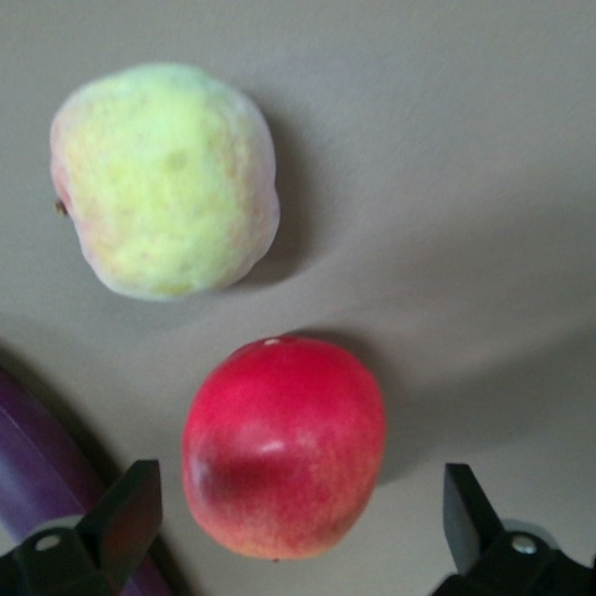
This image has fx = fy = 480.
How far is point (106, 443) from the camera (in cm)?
23.1
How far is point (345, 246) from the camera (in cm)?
20.0
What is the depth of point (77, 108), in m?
0.138
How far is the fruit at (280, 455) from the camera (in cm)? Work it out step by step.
Physical span ≈ 7.8 cm
Endpoints: (265, 558), (299, 337)
Apparent span = √((299 - 265)² + (558 - 337)²) = 224 px
Distance from the camera = focal length · physical span / apparent span = 480 · 7.8 / 224 = 16.7 cm
